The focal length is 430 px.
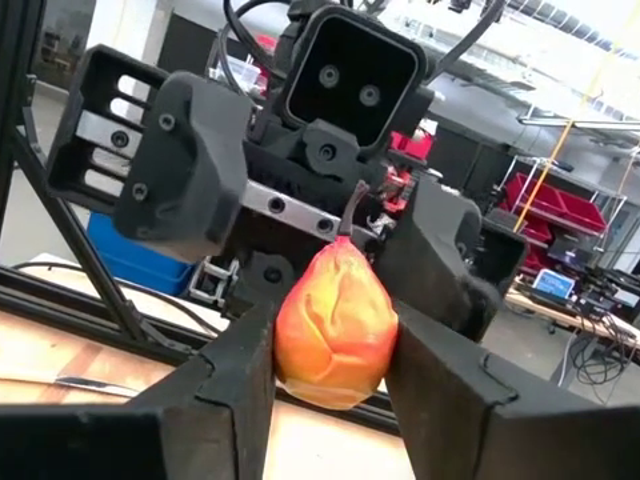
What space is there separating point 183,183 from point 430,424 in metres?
0.103

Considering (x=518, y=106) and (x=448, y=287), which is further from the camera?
(x=518, y=106)

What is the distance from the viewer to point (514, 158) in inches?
189.54

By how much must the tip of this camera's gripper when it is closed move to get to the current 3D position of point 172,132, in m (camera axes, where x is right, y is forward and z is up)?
(-0.049, 0.027, 0.054)

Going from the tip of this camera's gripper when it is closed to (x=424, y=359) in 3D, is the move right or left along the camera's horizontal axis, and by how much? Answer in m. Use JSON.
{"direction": "right", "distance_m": 0.018}

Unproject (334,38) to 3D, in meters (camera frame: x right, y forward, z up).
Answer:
(0.005, 0.175, 0.082)

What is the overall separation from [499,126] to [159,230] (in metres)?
5.397

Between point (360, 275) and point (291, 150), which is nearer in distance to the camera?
point (360, 275)

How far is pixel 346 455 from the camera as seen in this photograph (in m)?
0.535

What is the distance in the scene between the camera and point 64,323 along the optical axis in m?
0.524

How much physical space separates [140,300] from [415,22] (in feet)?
15.776

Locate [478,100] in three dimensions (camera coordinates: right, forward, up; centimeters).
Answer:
(173.2, 490.6, 154.0)

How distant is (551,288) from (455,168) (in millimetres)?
2473

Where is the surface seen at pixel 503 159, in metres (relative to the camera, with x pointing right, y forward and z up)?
(1.963, 4.811, 0.870)

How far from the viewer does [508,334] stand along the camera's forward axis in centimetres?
400.1

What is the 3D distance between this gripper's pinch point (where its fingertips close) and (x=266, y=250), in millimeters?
76

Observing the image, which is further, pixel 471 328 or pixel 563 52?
pixel 563 52

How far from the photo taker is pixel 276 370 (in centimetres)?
8.7

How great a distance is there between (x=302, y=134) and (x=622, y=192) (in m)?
6.105

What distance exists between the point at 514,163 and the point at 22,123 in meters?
5.027

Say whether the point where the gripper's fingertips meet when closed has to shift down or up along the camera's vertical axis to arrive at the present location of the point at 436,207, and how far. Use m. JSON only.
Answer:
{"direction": "up", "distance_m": 0.030}

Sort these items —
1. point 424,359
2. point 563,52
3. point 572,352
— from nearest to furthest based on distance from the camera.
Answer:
1. point 424,359
2. point 572,352
3. point 563,52

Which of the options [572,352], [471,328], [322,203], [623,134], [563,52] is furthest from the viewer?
[623,134]

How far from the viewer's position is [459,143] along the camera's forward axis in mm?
4749

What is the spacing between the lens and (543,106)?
193.29 inches

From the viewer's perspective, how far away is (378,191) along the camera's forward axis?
179 mm

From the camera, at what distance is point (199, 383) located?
0.203 feet
